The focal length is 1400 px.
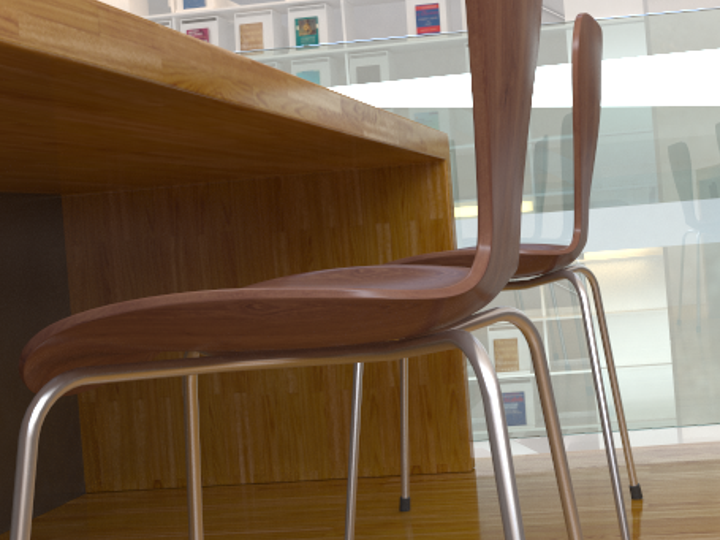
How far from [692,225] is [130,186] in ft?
3.36

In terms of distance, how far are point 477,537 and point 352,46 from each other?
3.46 ft

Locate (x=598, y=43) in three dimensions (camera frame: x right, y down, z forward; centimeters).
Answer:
(32, -30, 186)

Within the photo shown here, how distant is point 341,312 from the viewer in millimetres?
825

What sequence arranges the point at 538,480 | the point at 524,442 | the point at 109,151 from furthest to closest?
the point at 524,442
the point at 538,480
the point at 109,151

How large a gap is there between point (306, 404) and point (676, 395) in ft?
2.24

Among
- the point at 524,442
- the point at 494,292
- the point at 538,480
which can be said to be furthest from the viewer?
the point at 524,442

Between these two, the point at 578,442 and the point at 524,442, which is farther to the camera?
the point at 578,442

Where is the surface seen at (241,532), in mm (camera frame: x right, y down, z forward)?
(-178, 397, 2149)

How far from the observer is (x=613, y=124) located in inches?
101

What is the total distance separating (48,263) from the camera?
2567 millimetres

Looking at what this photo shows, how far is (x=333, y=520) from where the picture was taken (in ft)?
7.15

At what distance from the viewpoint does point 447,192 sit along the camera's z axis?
8.15 ft

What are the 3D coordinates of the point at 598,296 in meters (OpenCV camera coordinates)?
(0.36, 0.04, 2.07)

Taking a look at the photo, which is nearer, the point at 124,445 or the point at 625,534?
the point at 625,534

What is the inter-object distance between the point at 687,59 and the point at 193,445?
1.64 metres

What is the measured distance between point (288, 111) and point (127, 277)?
123 cm

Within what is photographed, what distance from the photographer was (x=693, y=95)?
2550 mm

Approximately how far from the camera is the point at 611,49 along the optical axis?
8.42ft

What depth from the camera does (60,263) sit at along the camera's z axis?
103 inches

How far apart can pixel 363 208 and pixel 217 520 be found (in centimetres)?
61

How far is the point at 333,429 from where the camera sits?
255 centimetres

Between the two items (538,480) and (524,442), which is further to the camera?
(524,442)
